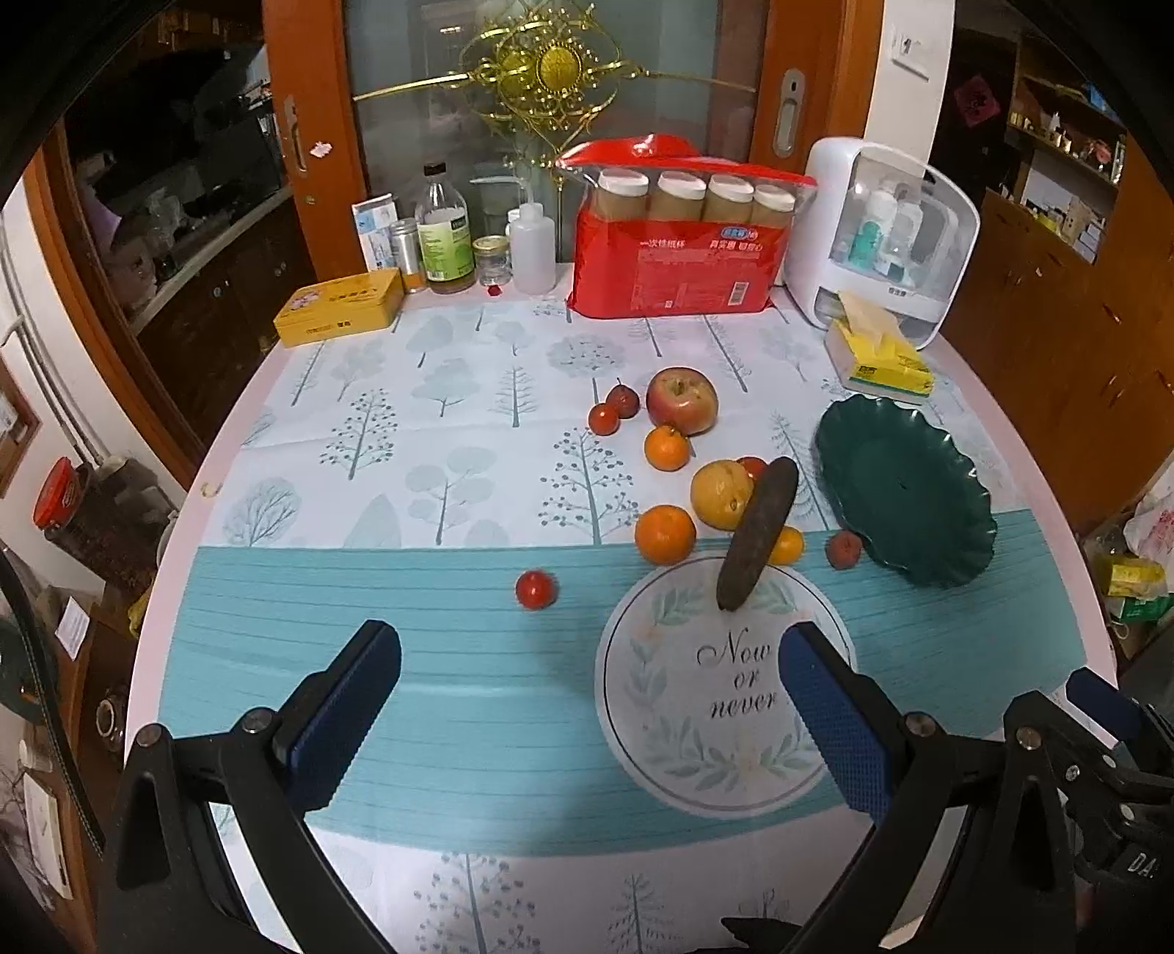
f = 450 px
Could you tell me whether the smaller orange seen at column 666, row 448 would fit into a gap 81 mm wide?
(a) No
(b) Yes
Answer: b
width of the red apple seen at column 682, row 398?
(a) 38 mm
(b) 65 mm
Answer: b
